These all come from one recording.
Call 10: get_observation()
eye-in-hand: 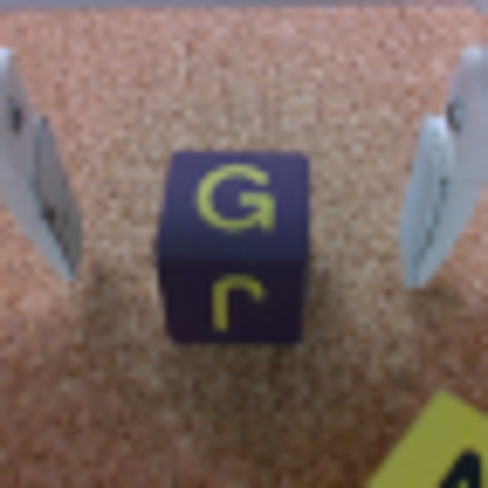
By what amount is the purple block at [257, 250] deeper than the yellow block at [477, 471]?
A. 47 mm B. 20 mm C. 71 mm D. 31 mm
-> D.
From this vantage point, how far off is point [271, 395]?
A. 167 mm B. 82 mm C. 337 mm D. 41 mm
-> A.
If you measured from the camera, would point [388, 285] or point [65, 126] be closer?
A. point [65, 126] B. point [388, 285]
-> B.
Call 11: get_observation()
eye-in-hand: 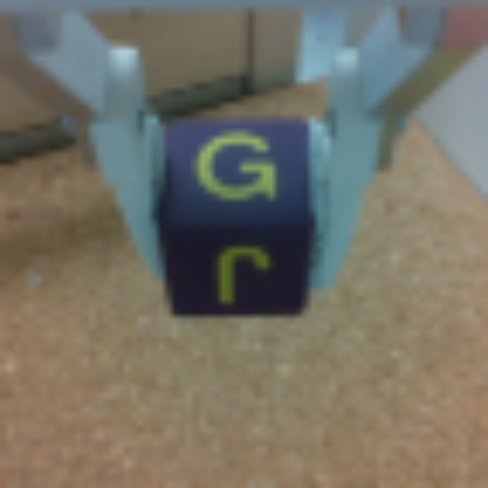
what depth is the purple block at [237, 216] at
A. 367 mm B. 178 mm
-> B.
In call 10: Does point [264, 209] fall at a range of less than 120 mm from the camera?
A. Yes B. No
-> B.
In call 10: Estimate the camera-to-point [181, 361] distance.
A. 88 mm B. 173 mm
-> B.
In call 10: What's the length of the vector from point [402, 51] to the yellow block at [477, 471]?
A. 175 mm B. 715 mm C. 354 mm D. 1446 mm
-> A.
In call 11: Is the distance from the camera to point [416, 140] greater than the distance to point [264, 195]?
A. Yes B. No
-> A.
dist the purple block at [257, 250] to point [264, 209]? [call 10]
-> 10 mm
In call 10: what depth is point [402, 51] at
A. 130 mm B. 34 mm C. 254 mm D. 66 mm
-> C.
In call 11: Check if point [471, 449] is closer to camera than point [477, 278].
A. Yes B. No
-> A.
